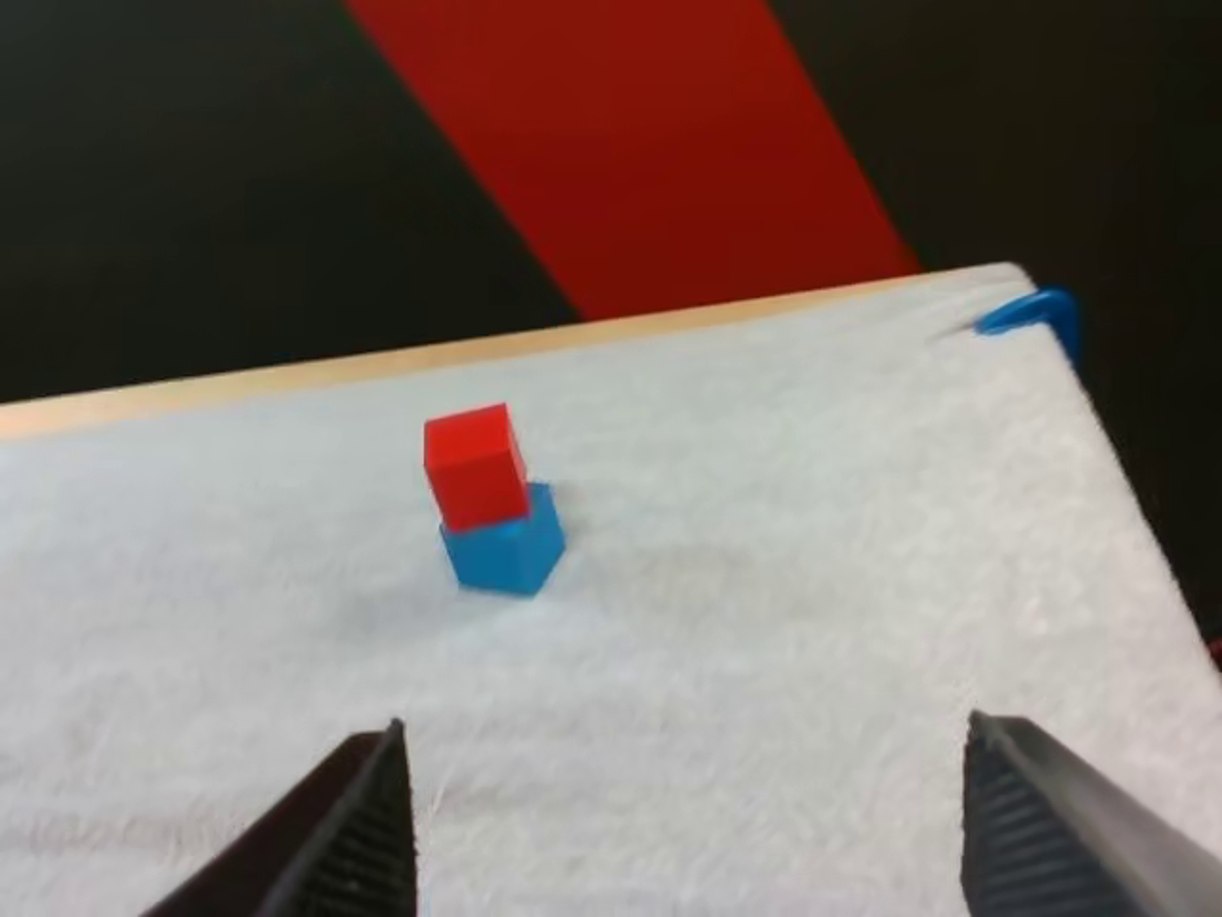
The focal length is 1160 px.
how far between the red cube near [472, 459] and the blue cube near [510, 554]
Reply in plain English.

About 5.1 centimetres.

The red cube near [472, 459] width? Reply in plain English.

My estimate is 4.1 centimetres.

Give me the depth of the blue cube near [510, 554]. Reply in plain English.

Maybe 52.4 centimetres.

